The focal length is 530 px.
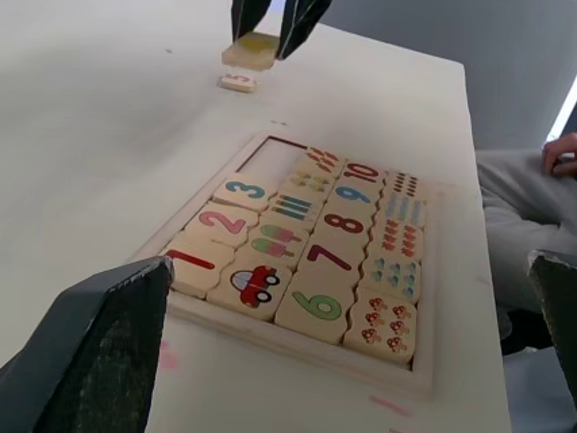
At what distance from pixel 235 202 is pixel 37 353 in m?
0.213

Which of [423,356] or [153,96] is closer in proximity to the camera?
[423,356]

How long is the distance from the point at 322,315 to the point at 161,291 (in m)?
0.124

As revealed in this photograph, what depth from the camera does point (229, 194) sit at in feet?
0.930

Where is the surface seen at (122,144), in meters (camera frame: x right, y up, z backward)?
(-0.097, 0.042, -0.312)

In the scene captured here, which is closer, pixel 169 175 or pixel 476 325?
pixel 476 325

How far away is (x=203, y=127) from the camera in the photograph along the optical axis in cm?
35.9

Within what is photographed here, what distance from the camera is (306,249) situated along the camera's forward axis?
25.2 centimetres

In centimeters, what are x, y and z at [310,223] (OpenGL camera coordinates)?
(1.1, -0.4, -27.5)

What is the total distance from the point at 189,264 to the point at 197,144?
0.131 m

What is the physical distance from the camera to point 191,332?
0.194m

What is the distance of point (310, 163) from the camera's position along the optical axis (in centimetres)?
34.1

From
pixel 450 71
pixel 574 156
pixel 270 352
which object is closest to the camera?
pixel 270 352

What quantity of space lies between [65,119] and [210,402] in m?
0.222

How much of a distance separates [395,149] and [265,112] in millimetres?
104

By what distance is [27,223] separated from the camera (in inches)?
8.95

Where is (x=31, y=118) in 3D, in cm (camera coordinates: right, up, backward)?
(-15.1, 5.8, -31.4)

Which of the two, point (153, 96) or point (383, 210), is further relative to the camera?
point (153, 96)

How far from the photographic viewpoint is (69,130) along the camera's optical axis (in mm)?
312

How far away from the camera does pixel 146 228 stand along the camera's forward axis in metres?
0.243

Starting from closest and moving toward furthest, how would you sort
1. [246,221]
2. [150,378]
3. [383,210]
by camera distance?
[150,378] → [246,221] → [383,210]

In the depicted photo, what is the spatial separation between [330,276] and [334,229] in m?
0.042

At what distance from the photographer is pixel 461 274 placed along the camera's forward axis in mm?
275
